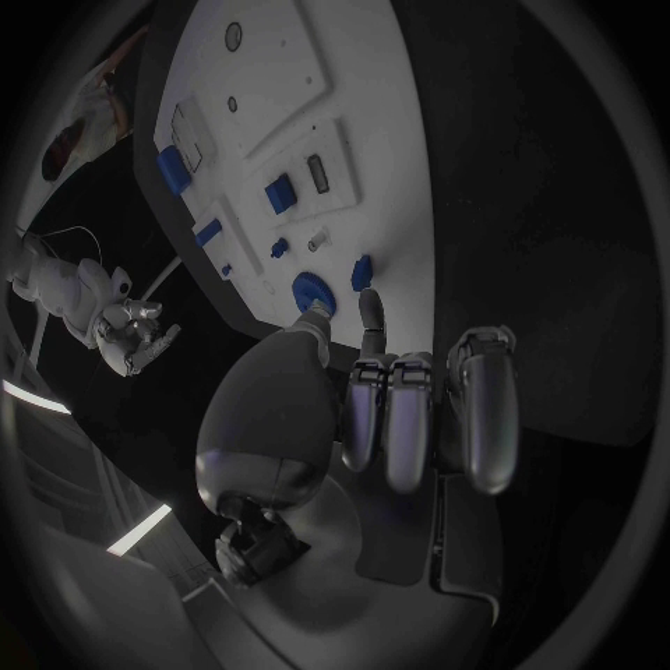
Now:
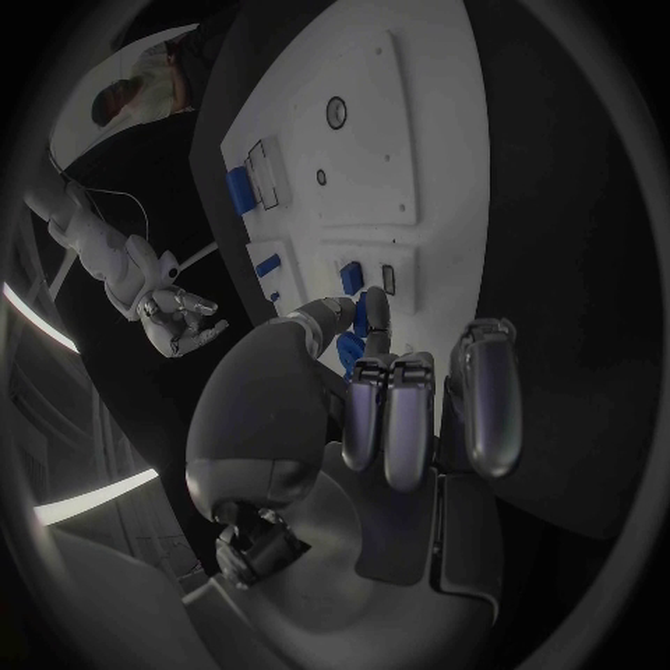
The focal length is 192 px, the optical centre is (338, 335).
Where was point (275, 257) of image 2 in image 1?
[215, 222]
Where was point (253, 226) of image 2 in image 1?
[194, 205]
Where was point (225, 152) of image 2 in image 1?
[157, 142]
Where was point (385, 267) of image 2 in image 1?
[311, 159]
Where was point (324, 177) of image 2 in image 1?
[235, 103]
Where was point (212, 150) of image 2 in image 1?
[148, 149]
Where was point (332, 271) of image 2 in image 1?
[265, 201]
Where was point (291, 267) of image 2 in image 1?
[231, 225]
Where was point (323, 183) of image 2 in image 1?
[235, 109]
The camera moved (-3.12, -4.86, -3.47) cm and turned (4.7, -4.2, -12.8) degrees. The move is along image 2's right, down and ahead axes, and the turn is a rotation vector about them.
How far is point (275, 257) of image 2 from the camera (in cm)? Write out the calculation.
In image 1: (215, 222)
Lens distortion: too large to triangulate
Depth by eye ≈ 28.1 cm
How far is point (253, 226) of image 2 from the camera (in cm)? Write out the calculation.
In image 1: (194, 205)
Lens distortion: too large to triangulate
Depth by eye ≈ 32.3 cm
